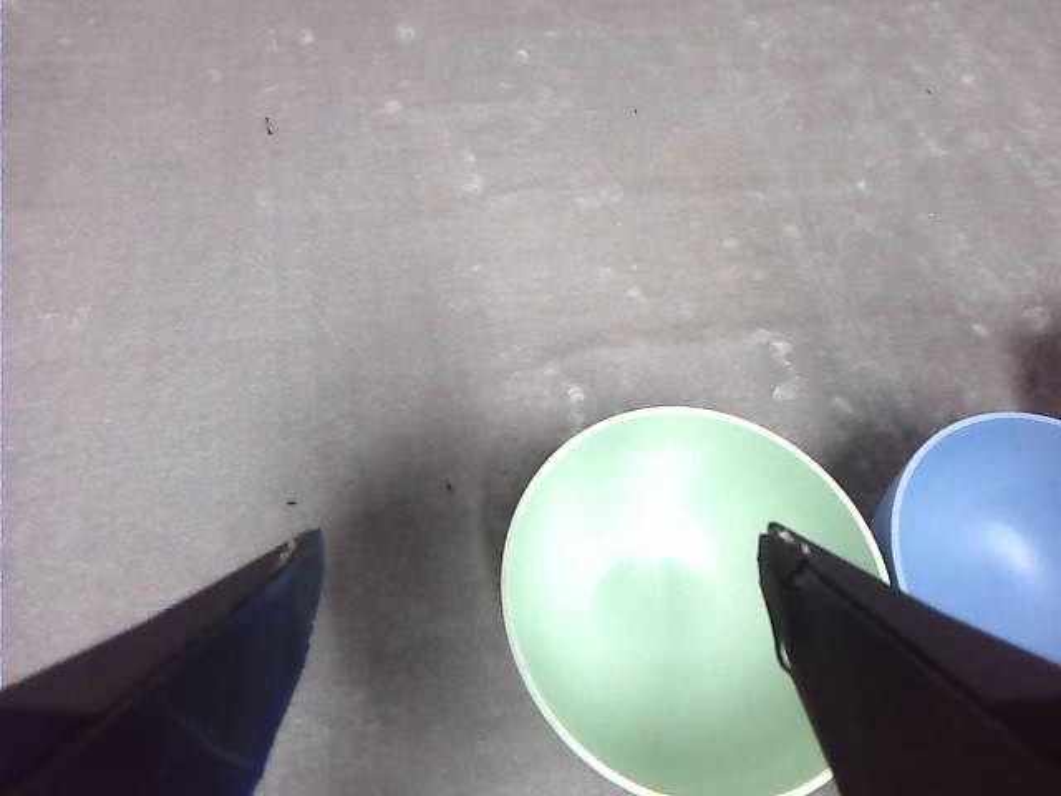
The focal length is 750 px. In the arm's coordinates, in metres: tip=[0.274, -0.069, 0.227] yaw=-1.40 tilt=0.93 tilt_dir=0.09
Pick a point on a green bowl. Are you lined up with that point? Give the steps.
Green bowl: pixel (639, 626)
Spot straight below the gripper: (492, 742)
Offset right in the picture ≈ 0.065 m
Offset up in the picture ≈ 0.048 m
Picture right, in the arm's axes = (cos(yaw), sin(yaw)) = (cos(-1.40), sin(-1.40)) = (0.170, -0.985)
Picture up, in the arm's axes = (-sin(yaw), cos(yaw)) = (0.985, 0.170)
Move = offset right × picture right + offset up × picture up = 0.065 × (0.170, -0.985) + 0.048 × (0.985, 0.170) = (0.058, -0.056) m
New position = tip + move = (0.274, -0.069) + (0.058, -0.056) = (0.332, -0.125) m
Distance to move = √(0.058² + (-0.056)²) = 0.081 m
Lined up (within 0.02 m)? 0.081 ≥ 0.02, so no
